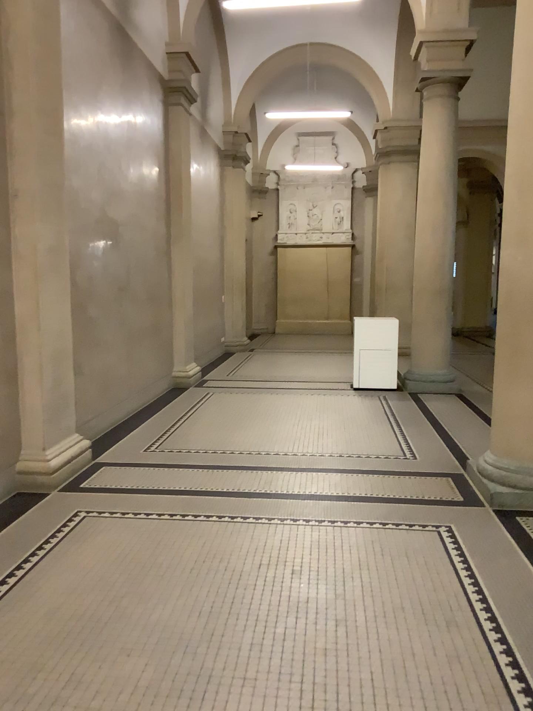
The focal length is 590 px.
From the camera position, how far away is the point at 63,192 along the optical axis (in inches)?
178

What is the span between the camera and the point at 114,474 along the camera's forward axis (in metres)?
4.55

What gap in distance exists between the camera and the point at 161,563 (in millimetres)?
3145

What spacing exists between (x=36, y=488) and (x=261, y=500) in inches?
64.7

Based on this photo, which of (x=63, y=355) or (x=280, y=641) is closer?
(x=280, y=641)

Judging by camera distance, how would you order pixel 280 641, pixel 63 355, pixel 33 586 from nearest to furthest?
pixel 280 641 → pixel 33 586 → pixel 63 355

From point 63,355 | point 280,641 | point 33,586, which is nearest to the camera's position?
point 280,641

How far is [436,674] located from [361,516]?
1.51m

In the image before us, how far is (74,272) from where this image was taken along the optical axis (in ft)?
15.7

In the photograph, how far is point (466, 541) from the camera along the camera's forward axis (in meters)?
3.39

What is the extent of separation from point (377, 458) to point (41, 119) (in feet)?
12.0

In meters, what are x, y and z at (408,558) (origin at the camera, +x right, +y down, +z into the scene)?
(0.76, 1.11, 3.20)

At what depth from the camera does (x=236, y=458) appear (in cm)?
490

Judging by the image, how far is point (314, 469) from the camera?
466 cm

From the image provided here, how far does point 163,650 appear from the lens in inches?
95.0

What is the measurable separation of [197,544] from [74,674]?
1172mm

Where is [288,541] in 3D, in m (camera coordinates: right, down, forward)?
(0.12, 1.09, 3.42)

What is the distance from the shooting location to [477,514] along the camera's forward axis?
149 inches

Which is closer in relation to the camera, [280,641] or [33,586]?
[280,641]

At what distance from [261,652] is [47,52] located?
4188mm

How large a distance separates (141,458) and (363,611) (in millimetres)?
2694

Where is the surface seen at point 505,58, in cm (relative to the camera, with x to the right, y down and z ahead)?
(164, -204, 406)
